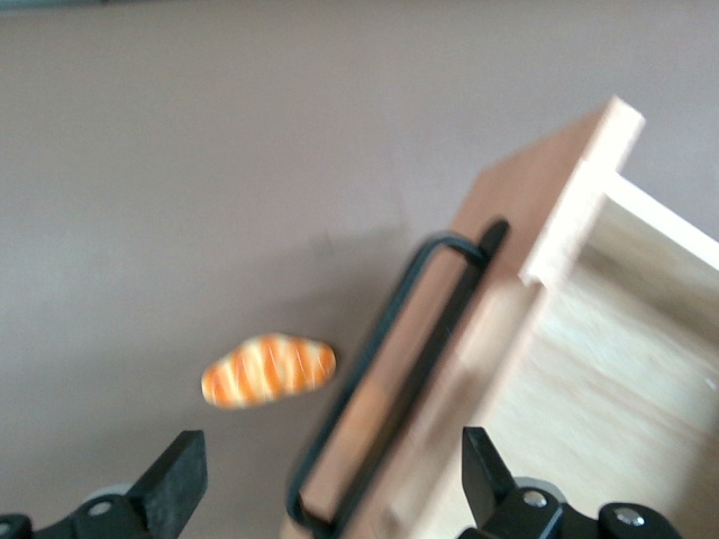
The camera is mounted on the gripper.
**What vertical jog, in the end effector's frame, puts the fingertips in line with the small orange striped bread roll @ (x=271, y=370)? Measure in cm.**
Go 8.3 centimetres down.

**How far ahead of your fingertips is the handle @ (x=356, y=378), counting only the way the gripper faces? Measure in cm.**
4.8 centimetres or so.

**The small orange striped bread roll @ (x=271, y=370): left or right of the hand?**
The small orange striped bread roll @ (x=271, y=370)? left.

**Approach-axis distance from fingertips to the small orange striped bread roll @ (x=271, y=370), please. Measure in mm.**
Around 253 millimetres to go.

